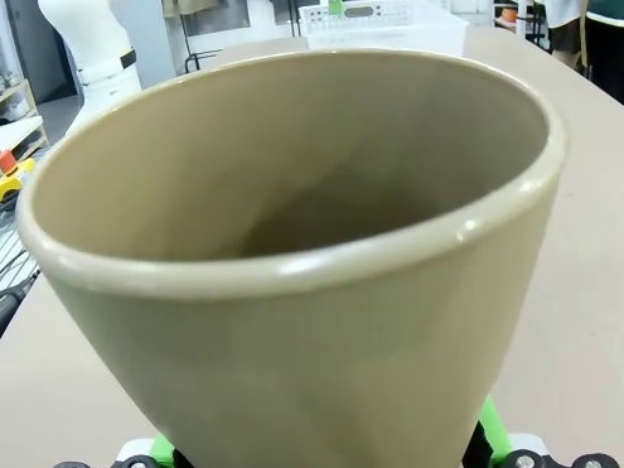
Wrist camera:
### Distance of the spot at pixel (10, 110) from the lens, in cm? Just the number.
277.0

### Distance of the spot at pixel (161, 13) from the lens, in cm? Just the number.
337.1

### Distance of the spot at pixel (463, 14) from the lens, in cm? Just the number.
354.5

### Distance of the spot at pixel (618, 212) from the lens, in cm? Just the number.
29.0

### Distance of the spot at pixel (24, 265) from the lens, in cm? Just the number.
59.2

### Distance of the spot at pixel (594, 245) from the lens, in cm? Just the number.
26.5

